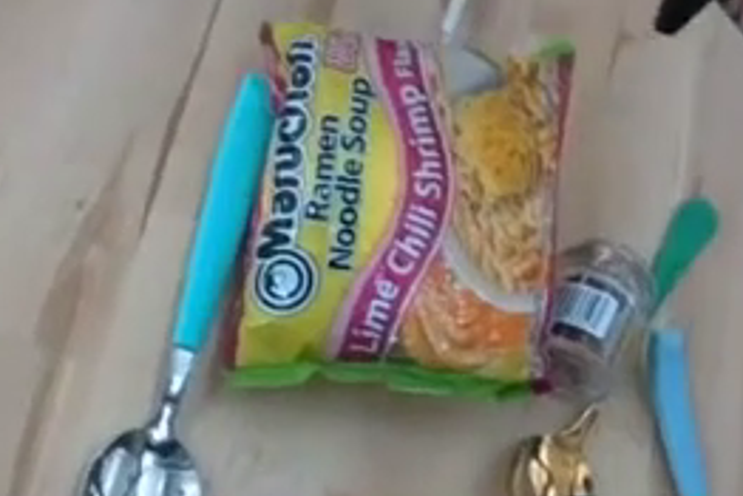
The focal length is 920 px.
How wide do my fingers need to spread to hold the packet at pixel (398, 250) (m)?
0.102
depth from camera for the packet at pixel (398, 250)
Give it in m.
0.307
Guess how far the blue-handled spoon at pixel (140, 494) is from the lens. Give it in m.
0.283
